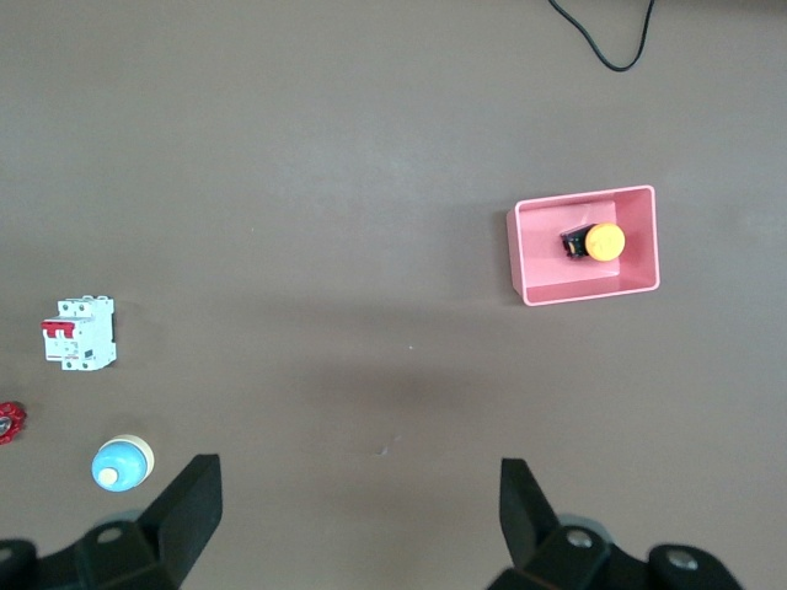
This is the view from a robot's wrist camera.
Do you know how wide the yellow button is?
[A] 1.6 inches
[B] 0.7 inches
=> [A]
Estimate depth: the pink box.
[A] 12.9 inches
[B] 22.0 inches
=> [B]
